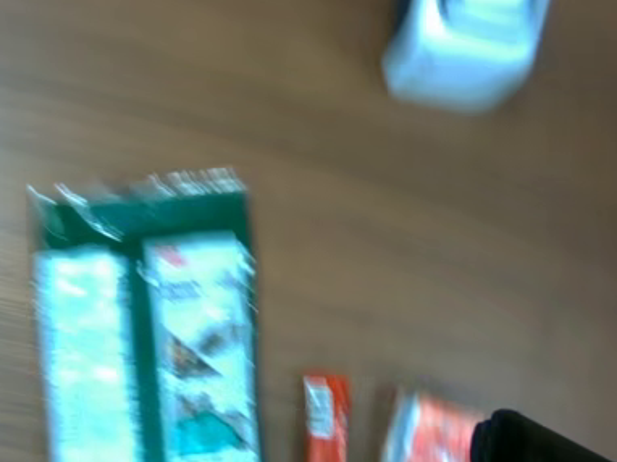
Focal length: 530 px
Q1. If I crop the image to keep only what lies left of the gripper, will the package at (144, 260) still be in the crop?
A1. yes

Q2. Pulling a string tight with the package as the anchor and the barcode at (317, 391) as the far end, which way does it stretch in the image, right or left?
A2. right

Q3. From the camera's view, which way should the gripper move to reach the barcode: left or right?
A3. right

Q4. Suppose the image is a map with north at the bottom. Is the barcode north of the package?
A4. yes

